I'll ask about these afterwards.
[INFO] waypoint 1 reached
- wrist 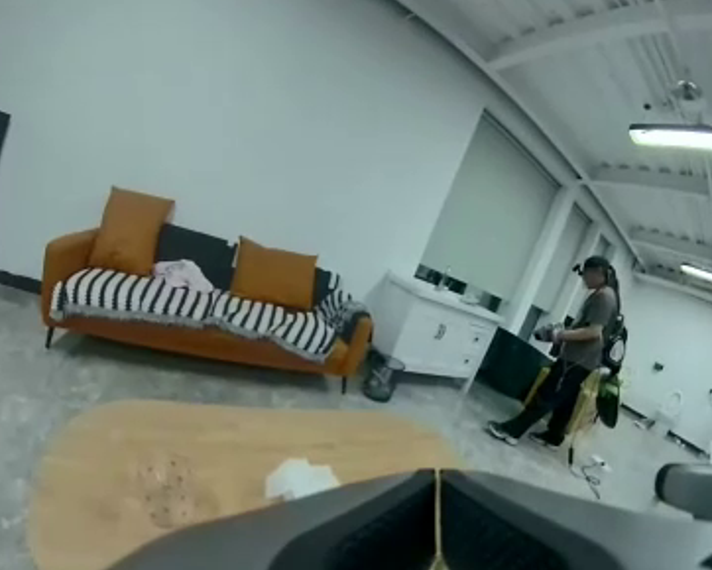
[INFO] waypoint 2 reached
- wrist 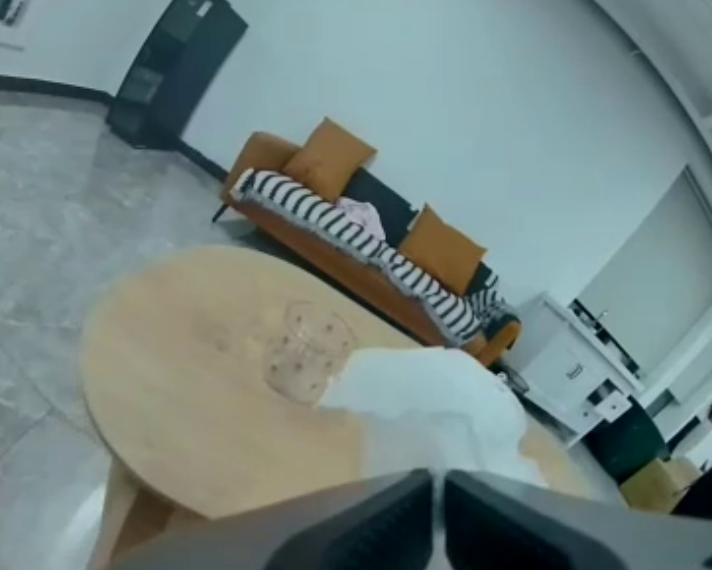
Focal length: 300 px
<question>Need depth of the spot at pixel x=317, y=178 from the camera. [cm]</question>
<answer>173</answer>
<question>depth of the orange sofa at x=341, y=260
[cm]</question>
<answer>147</answer>
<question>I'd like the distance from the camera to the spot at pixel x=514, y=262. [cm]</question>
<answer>196</answer>
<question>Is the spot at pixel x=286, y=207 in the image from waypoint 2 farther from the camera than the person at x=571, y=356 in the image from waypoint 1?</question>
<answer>nope</answer>
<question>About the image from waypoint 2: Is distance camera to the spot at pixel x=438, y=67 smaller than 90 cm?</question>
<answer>nope</answer>
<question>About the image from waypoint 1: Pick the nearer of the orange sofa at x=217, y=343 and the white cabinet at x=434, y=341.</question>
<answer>orange sofa</answer>
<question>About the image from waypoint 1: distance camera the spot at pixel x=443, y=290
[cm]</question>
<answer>261</answer>
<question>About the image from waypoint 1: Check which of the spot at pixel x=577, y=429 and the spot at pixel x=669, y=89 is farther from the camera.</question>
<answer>spot at pixel x=577, y=429</answer>
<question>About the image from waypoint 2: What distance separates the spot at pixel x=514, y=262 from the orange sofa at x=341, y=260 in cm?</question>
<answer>130</answer>
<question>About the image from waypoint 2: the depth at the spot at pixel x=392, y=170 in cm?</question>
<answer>195</answer>
